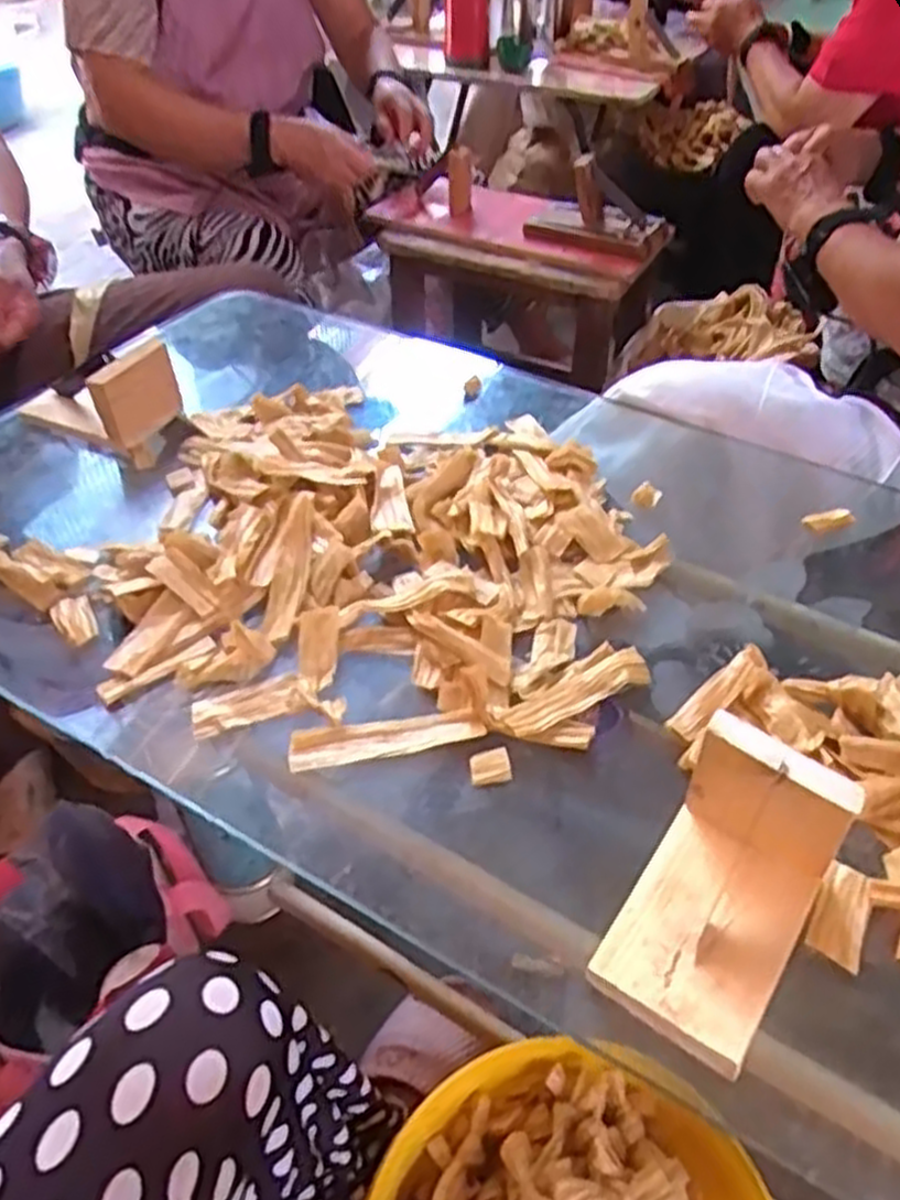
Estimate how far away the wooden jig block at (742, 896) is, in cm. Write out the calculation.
Endpoints: (797, 751), (657, 1031)
Actual size ≈ 14.6 cm
Size in the image = √((797 − 657)² + (1031 − 751)²) = 313 px
Focal length ≈ 870 px
Distance = focal length × actual size ÷ size in the image = 870 × 14.6 ÷ 313 = 40.6 cm
